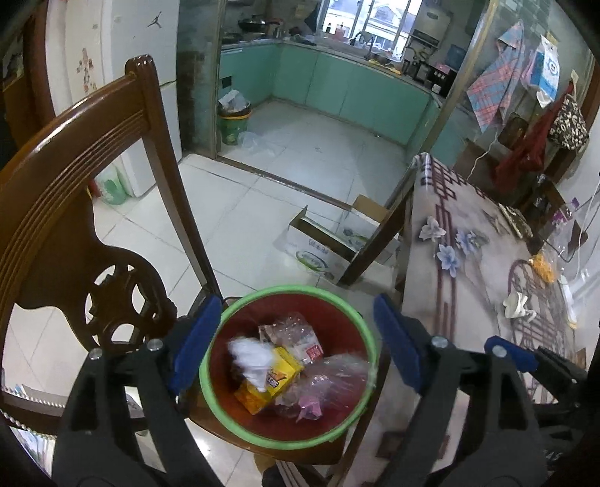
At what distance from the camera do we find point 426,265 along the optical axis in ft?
1.085

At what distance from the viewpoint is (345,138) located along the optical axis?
6.865 feet

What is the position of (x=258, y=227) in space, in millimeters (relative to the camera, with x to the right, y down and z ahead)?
(-221, -39, 1242)

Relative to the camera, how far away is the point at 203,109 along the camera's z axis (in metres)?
1.285

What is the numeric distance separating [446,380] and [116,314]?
0.326 meters

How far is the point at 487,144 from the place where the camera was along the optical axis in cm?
79.8

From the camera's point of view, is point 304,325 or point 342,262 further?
point 342,262

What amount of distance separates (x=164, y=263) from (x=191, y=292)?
0.744 feet

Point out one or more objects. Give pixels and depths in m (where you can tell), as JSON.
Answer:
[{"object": "flowered cloth", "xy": [469, 262], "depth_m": 0.350}, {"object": "white crumpled scrap", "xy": [516, 305]}, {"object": "crumpled white tissue", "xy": [251, 356], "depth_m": 0.313}, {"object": "open cardboard box", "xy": [330, 244], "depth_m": 1.073}, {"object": "yellow box", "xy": [270, 382], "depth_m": 0.313}, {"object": "green kitchen bin", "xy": [233, 120], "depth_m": 1.501}]

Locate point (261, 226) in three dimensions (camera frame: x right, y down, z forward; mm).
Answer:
(-204, -47, 1249)

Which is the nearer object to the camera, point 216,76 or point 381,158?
point 216,76

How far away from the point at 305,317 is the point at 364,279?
862 millimetres

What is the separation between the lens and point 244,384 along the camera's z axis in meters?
0.340

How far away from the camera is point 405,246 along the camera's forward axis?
430 millimetres

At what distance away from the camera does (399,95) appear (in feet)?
6.196

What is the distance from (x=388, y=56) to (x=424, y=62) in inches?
17.60

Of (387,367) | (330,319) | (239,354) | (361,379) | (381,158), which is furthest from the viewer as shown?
(381,158)

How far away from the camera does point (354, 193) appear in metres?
1.590
